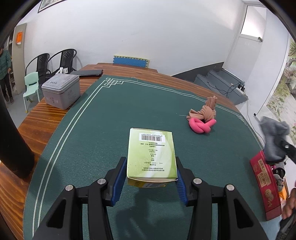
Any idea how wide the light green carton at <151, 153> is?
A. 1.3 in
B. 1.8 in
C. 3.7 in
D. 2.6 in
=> B. 1.8 in
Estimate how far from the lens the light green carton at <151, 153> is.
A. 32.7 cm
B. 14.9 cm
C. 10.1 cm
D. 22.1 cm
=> C. 10.1 cm
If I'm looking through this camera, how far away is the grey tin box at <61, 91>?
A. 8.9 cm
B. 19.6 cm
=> B. 19.6 cm
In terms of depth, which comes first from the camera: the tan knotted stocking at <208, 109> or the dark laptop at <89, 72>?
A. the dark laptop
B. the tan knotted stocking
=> B. the tan knotted stocking
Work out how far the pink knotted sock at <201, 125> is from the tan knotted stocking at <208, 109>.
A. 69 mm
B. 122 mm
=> A. 69 mm
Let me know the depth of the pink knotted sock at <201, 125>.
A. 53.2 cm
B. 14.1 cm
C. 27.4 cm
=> C. 27.4 cm
